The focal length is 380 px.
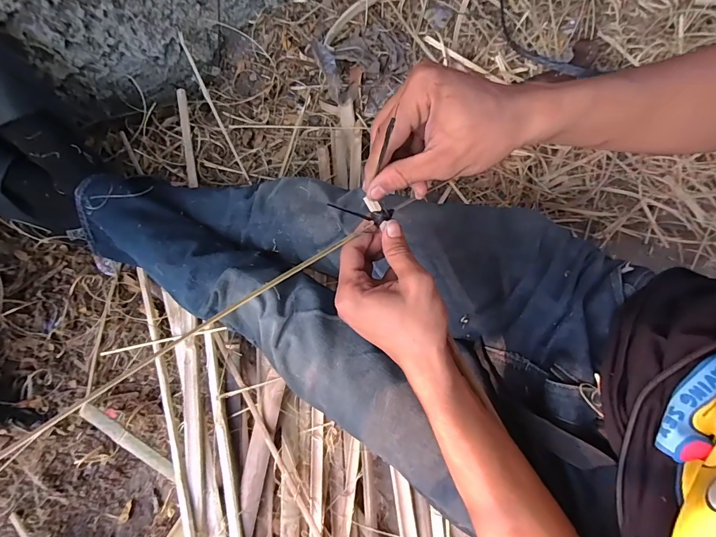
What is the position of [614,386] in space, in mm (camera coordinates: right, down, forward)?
(227, 104, 332)

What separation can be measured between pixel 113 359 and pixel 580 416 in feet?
2.506

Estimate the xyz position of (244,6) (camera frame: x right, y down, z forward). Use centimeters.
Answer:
(-23.6, -54.6, 78.4)

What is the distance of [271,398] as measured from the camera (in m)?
0.640

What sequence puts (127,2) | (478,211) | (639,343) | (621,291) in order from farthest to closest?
(127,2) > (478,211) > (621,291) > (639,343)

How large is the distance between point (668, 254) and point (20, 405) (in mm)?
1277

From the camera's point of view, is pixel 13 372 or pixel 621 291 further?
pixel 13 372

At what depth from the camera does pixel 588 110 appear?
0.275 metres

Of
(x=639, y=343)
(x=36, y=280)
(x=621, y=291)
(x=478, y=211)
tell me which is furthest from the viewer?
(x=36, y=280)

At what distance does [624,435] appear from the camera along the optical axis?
0.312m

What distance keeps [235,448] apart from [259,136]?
603 mm

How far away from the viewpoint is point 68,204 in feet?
2.221

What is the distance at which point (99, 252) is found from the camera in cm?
68.3

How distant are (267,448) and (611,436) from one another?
0.492m

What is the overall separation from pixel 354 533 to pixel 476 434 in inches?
18.89

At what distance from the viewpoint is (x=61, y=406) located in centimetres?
69.5

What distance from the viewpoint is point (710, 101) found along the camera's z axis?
29.8cm

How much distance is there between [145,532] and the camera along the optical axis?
68.1 cm

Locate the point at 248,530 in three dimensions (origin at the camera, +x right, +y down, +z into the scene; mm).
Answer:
(-177, 426, 610)

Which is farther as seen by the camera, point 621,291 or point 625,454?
point 621,291

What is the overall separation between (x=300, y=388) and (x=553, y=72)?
29.78 inches

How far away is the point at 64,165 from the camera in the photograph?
627 millimetres

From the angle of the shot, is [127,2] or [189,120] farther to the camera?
[189,120]
